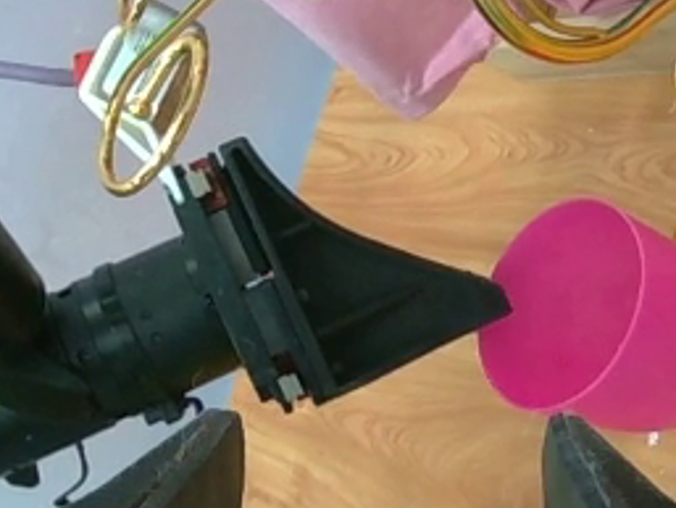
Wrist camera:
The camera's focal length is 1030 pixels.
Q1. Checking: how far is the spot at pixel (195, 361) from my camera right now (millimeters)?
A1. 381mm

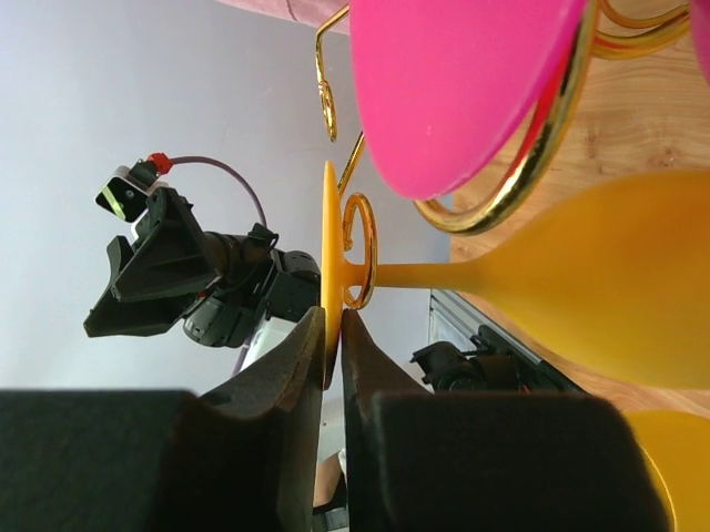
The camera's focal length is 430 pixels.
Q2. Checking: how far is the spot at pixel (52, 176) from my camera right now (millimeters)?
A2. 686mm

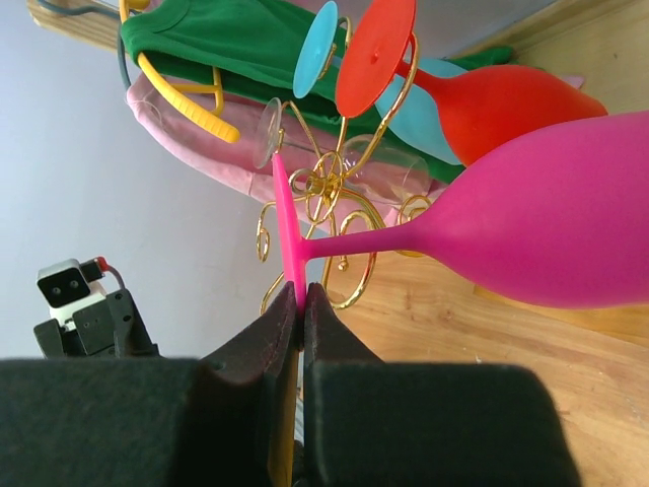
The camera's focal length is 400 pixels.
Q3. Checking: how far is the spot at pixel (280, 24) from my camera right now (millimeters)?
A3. 482mm

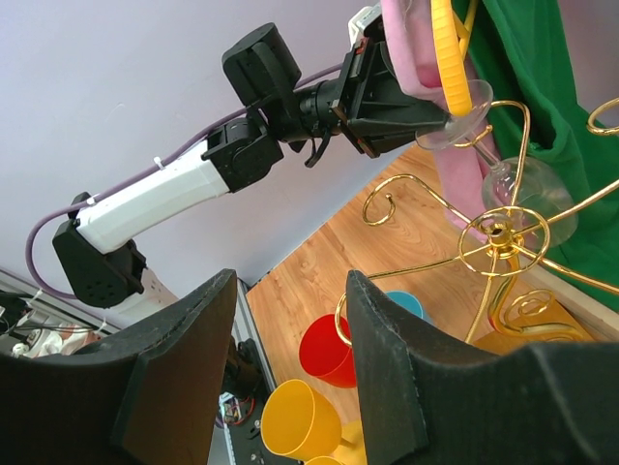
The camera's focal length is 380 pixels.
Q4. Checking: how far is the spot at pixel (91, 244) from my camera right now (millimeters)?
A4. 449mm

